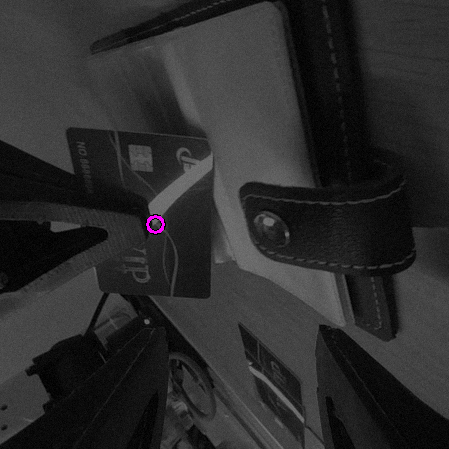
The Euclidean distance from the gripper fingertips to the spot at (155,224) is 0.079 m.
